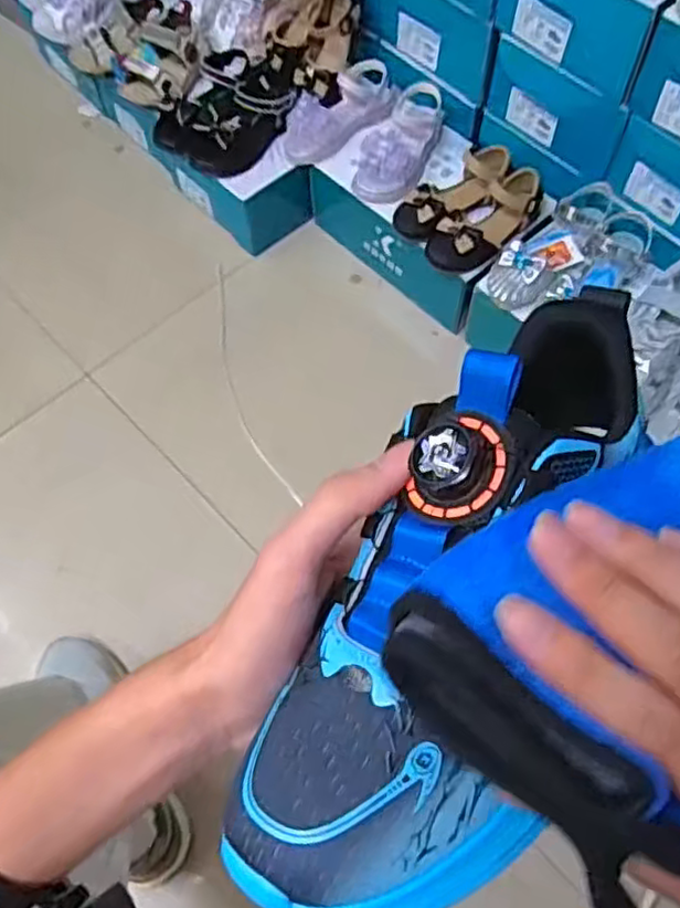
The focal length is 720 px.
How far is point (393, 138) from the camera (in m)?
1.000
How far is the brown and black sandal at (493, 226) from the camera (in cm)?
97.6
